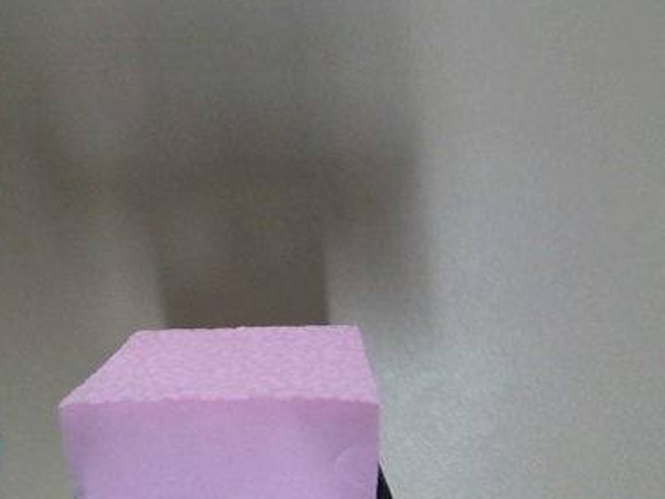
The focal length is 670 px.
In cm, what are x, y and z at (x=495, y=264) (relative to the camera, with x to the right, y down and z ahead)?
(6.0, 0.5, 25.1)

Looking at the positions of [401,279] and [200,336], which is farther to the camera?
[401,279]

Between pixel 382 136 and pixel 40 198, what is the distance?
0.134 metres

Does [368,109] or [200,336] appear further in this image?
[368,109]

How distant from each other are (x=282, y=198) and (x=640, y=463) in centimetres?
16.6

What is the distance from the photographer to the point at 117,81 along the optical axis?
24.7 centimetres

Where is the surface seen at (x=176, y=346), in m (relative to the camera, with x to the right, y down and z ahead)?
(-0.036, 0.022, 0.152)

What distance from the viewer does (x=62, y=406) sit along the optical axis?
11.2cm

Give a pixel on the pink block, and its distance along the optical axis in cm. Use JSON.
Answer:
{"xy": [225, 487], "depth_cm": 11.6}

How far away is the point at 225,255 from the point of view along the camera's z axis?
0.825 feet

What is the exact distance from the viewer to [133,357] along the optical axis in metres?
0.144

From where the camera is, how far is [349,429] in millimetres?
116

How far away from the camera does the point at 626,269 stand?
251 mm

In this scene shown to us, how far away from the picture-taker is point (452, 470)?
0.842 feet

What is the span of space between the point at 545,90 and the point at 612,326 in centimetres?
9.0

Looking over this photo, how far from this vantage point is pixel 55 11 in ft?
0.803

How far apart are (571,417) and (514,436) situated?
0.072ft

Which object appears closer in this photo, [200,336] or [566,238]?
[200,336]
